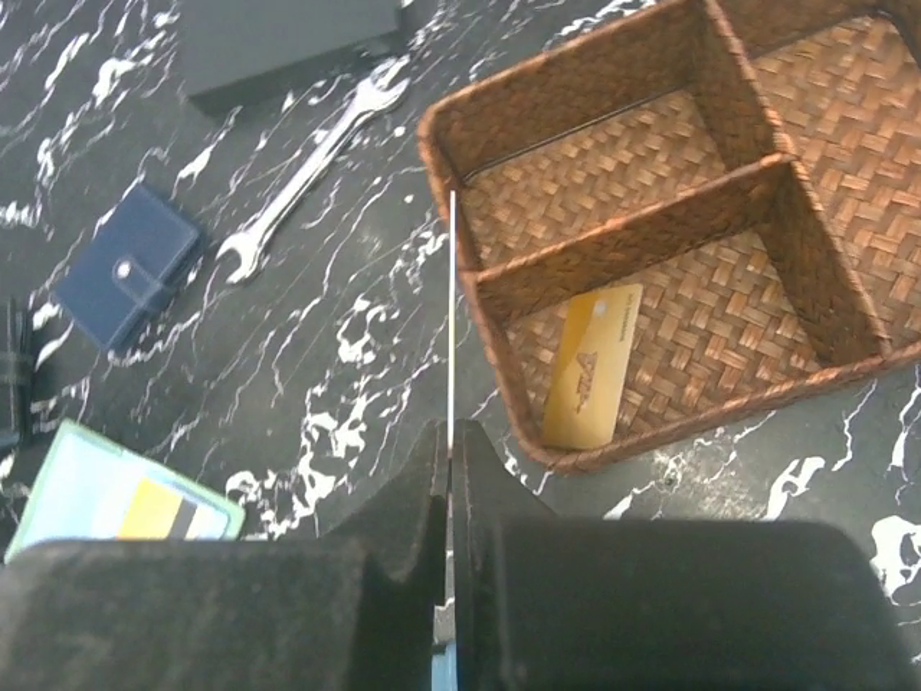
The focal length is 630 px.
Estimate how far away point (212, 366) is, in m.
0.410
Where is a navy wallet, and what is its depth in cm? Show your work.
Position in the image: (115, 291)
Edge pixels: (85, 330), (176, 211)
Span in the image = √((176 − 85)² + (330 − 211)²) = 150 px
True span ≈ 10.2 cm
Depth = focal length × true span ÷ span in the image = 630 × 10.2 ÷ 150 = 42.8 cm
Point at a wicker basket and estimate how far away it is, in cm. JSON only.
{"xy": [793, 161], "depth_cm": 26.3}
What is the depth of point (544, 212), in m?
0.369
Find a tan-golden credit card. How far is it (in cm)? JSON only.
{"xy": [602, 310], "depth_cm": 32.8}
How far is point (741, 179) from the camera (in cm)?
27.1
